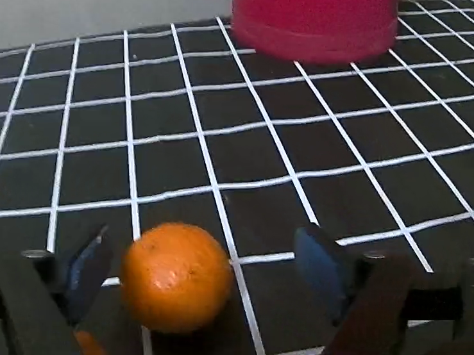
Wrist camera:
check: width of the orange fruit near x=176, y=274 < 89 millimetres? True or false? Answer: true
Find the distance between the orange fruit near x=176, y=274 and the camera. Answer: 142 millimetres
